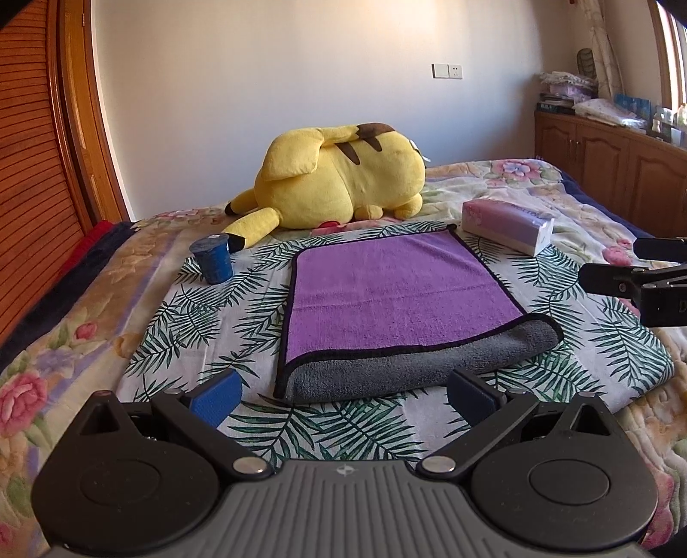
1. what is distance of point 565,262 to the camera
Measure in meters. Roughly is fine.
0.44
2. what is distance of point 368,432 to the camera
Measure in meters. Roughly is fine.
0.25
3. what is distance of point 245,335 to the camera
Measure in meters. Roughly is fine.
0.38
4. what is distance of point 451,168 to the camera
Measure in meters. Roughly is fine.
0.93
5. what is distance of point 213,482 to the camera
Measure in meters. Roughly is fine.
0.05
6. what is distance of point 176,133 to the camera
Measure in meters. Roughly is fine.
1.38
